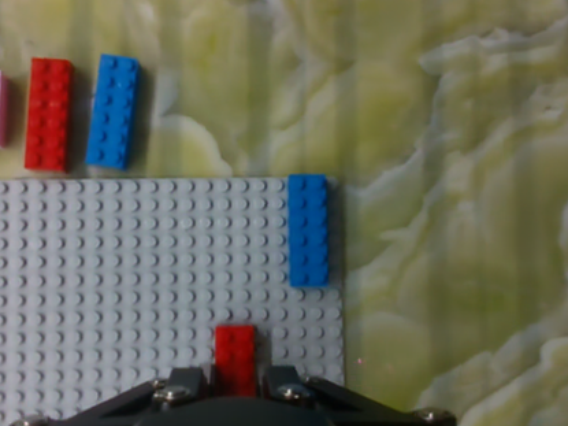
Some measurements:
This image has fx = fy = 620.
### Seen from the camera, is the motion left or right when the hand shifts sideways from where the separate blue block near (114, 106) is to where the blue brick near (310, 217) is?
right

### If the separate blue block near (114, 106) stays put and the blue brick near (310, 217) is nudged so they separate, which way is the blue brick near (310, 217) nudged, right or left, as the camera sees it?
right

